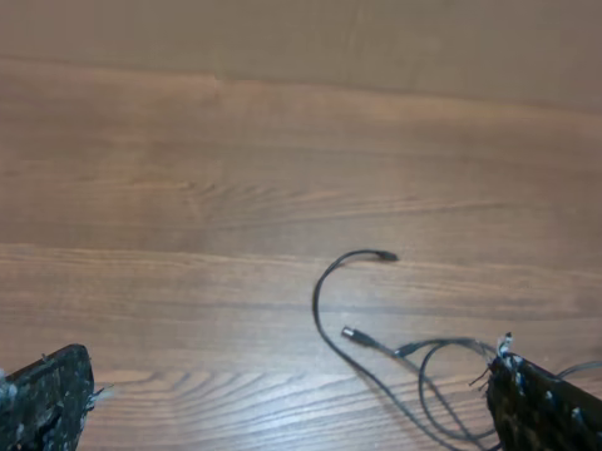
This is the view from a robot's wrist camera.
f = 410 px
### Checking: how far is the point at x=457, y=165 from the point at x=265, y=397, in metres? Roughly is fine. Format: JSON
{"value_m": 0.51}

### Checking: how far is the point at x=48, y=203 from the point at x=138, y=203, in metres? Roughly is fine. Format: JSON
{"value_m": 0.13}

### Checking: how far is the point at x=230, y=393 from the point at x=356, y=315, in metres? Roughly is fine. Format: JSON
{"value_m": 0.20}

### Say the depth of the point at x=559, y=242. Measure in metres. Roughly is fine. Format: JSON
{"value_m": 0.67}

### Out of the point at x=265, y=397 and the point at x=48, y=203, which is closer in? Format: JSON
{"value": "point at x=265, y=397"}

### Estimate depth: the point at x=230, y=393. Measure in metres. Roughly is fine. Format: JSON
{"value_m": 0.49}

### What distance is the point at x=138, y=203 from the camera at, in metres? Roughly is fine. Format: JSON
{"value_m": 0.61}

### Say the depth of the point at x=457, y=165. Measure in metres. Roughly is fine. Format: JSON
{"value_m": 0.73}

